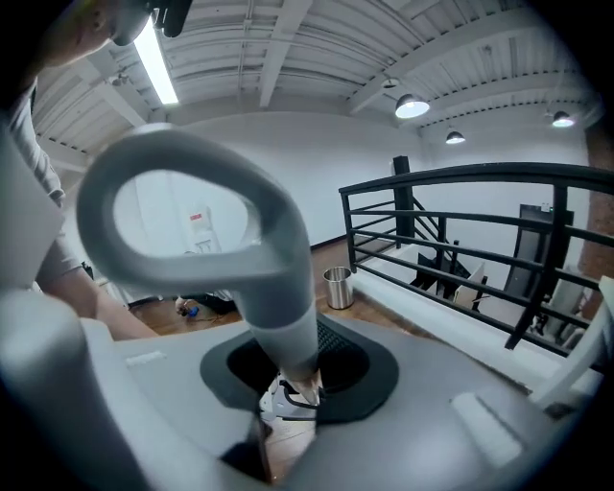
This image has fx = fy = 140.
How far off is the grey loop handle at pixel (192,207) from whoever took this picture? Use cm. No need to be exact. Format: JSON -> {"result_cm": 180}
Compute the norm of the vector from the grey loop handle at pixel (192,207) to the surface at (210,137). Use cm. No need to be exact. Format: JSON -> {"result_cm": 115}
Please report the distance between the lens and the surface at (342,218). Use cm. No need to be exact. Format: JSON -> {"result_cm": 287}
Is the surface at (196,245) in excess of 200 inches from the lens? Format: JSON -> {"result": false}
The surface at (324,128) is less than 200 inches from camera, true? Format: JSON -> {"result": true}
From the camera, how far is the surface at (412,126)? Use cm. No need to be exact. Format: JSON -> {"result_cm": 318}
